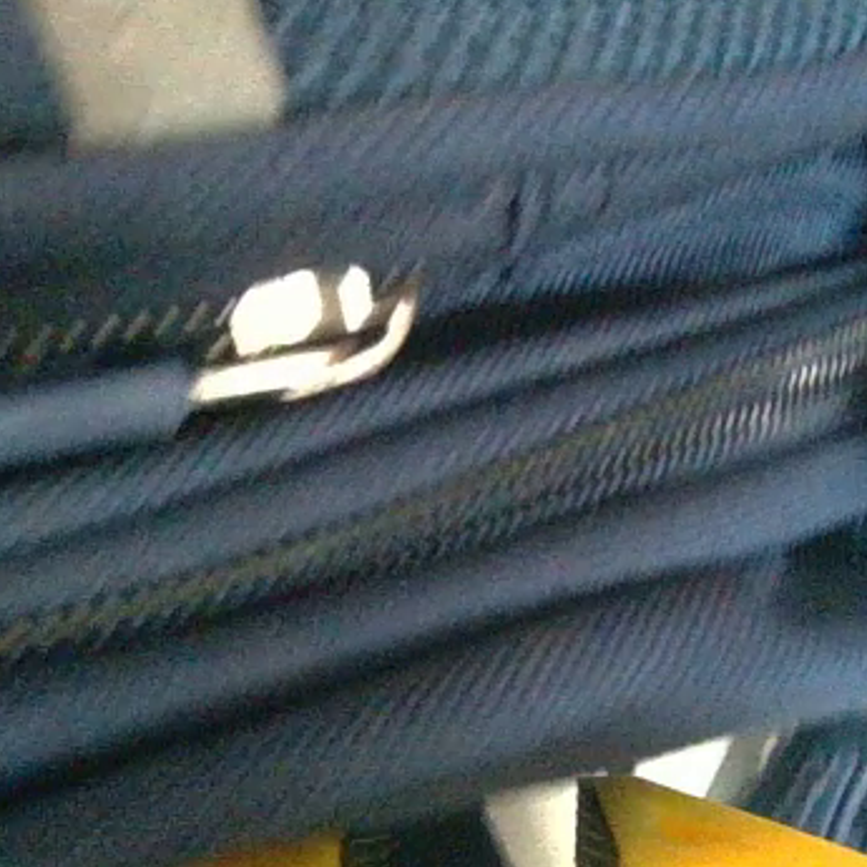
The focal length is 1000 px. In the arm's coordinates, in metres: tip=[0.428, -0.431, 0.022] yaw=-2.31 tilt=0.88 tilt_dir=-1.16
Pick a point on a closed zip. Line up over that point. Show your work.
Closed zip: pixel (546, 468)
Going straight down, the gripper lands at: (480, 822)
Gap right in the image ~ -0.006 m (measured in the arm's xy plane; from this camera angle, the point appears right of the landing spot)
Gap up in the image ~ 0.028 m
Image right, in the arm's axes = (cos(yaw), sin(yaw)) = (cos(-2.31), sin(-2.31)) = (-0.674, -0.739)
Image up, in the arm's axes = (-sin(yaw), cos(yaw)) = (0.739, -0.674)
Move = gap right * image right + gap up * image up = -0.006 * (-0.674, -0.739) + 0.028 * (0.739, -0.674) = (0.025, -0.014) m
New position = tip + move = (0.428, -0.431) + (0.025, -0.014) = (0.453, -0.445) m
Distance to move = sqrt(0.025**2 + (-0.014)**2) = 0.029 m
Lined up already (within 0.02 m)? 0.029 >= 0.02, so no
